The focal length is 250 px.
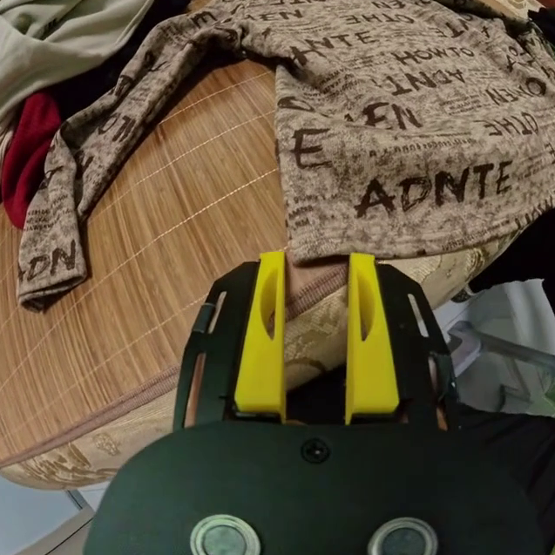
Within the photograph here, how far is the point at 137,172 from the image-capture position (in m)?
0.271

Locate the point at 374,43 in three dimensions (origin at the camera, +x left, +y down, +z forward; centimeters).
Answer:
(-14.3, -38.6, 26.4)

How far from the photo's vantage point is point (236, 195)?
248 millimetres

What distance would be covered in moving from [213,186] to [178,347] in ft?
0.559

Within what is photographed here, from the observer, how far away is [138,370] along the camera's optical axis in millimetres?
235

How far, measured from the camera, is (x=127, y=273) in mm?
250

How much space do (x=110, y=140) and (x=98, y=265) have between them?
6.90 inches

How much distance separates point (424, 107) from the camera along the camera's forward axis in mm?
234

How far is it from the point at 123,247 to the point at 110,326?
0.293 ft

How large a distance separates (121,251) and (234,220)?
14.1cm

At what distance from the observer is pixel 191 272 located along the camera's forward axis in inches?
9.51

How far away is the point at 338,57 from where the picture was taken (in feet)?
0.872

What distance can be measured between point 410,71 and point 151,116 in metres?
0.382

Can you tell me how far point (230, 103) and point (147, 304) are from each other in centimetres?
26.7

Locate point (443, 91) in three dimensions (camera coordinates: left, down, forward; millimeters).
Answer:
(-232, -271, 233)

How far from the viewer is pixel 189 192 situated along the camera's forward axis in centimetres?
25.5

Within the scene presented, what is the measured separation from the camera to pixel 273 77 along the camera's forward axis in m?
0.273

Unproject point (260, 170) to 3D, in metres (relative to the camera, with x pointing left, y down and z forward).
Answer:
(0.021, -0.115, 0.250)
